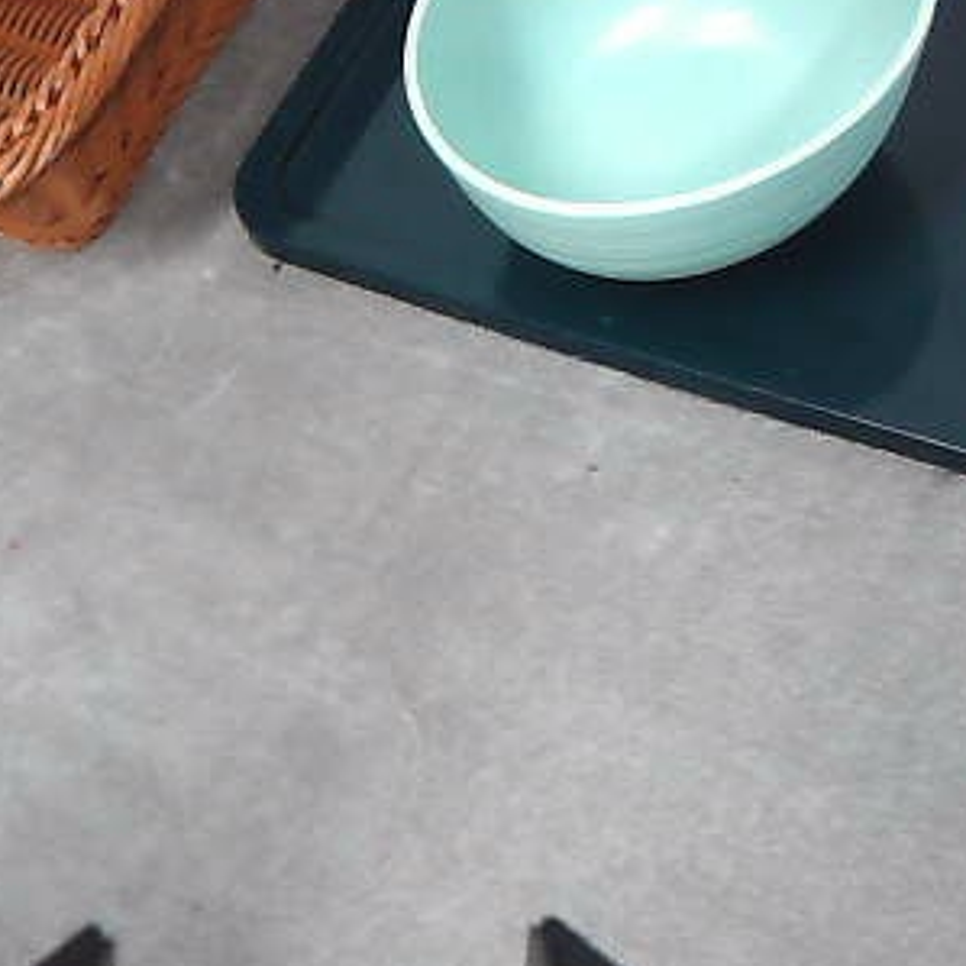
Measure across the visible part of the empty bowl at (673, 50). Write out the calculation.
Real size ≈ 11.4 cm
Edges: (405, 66), (919, 66)
Size in the image = 919 - 405 = 514 px
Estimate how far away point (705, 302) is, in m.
0.365
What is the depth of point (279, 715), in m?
0.359
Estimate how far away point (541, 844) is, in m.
0.324
